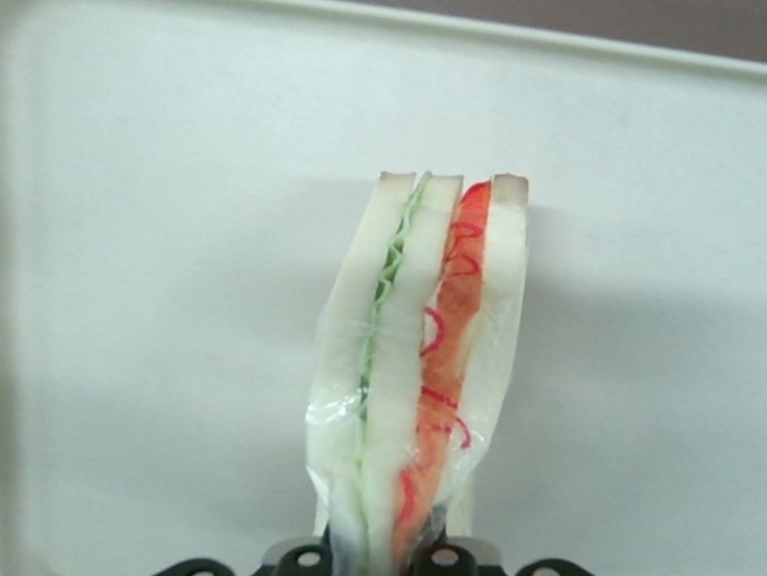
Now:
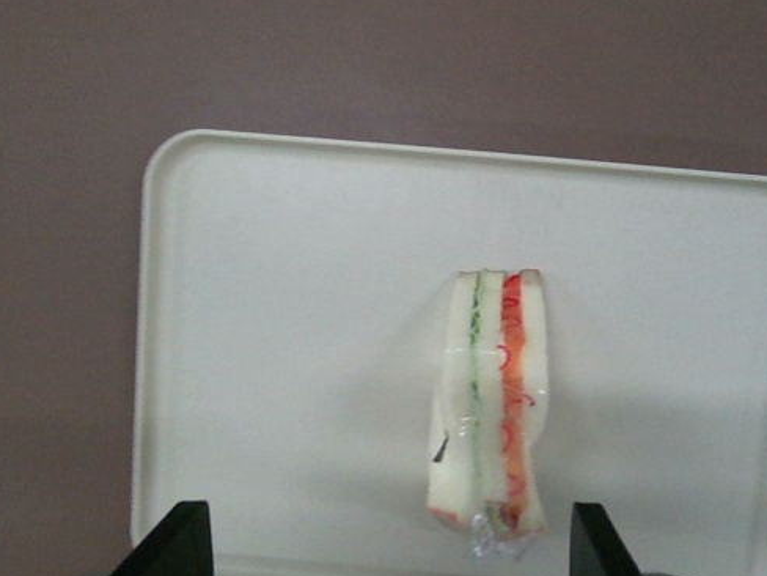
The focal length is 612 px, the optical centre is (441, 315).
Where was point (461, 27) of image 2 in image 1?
out of view
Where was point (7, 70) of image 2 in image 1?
out of view
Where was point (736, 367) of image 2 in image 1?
out of view
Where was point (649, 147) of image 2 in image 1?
out of view
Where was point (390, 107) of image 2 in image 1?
out of view
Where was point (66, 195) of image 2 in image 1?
out of view
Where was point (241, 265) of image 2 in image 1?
[133, 189]
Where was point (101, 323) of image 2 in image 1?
out of view
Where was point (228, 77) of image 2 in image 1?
out of view
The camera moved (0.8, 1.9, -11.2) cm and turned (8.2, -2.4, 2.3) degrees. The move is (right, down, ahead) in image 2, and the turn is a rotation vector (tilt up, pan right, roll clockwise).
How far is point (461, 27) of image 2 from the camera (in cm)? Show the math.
In image 1: out of view, so can't triangulate
Estimated depth: about 33.5 cm
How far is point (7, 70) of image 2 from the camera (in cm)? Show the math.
In image 1: out of view, so can't triangulate
Estimated depth: about 34.0 cm
